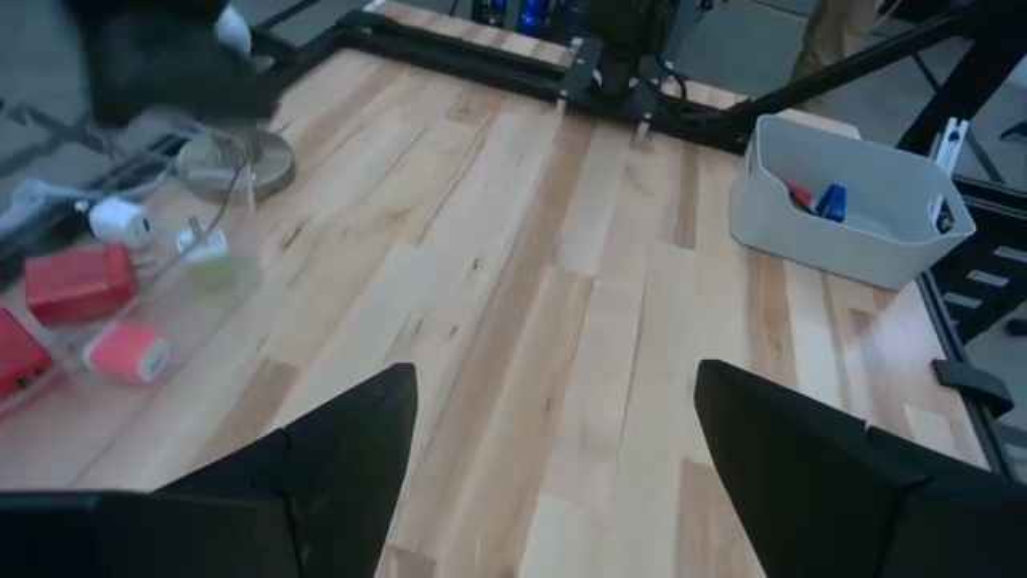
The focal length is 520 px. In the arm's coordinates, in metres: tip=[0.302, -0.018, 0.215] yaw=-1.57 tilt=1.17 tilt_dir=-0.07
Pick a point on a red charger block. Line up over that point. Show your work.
Red charger block: pixel (81, 280)
Where the gripper would land: below the image
Offset right in the image ≈ -0.282 m
Offset up in the image ≈ 0.194 m
Image right, in the arm's axes = (cos(yaw), sin(yaw)) = (cos(-1.57), sin(-1.57)) = (0.001, -1.000)
Image up, in the arm's axes = (-sin(yaw), cos(yaw)) = (1.000, 0.001)
Move = offset right * image right + offset up * image up = -0.282 * (0.001, -1.000) + 0.194 * (1.000, 0.001) = (0.194, 0.282) m
New position = tip + move = (0.302, -0.018) + (0.194, 0.282) = (0.496, 0.264) m
Length of the move = sqrt(0.194^2 + 0.282^2) = 0.342 m
Lined up before the move (within 0.02 m)? 0.342 >= 0.02, so no
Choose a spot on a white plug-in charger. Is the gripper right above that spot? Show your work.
White plug-in charger: pixel (119, 217)
Where the gripper would land: below the image
Offset right in the image ≈ -0.288 m
Offset up in the image ≈ 0.257 m
Image right, in the arm's axes = (cos(yaw), sin(yaw)) = (cos(-1.57), sin(-1.57)) = (0.001, -1.000)
Image up, in the arm's axes = (-sin(yaw), cos(yaw)) = (1.000, 0.001)
Move = offset right * image right + offset up * image up = -0.288 * (0.001, -1.000) + 0.257 * (1.000, 0.001) = (0.257, 0.288) m
New position = tip + move = (0.302, -0.018) + (0.257, 0.288) = (0.559, 0.270) m
Length of the move = sqrt(0.257^2 + 0.288^2) = 0.386 m
Lined up (within 0.02 m)? 0.386 >= 0.02, so no
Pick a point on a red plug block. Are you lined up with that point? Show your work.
Red plug block: pixel (26, 362)
Where the gripper would land: below the image
Offset right in the image ≈ -0.277 m
Offset up in the image ≈ 0.129 m
Image right, in the arm's axes = (cos(yaw), sin(yaw)) = (cos(-1.57), sin(-1.57)) = (0.001, -1.000)
Image up, in the arm's axes = (-sin(yaw), cos(yaw)) = (1.000, 0.001)
Move = offset right * image right + offset up * image up = -0.277 * (0.001, -1.000) + 0.129 * (1.000, 0.001) = (0.129, 0.277) m
New position = tip + move = (0.302, -0.018) + (0.129, 0.277) = (0.431, 0.259) m
Length of the move = sqrt(0.129^2 + 0.277^2) = 0.306 m
Lined up (within 0.02 m)? 0.306 >= 0.02, so no
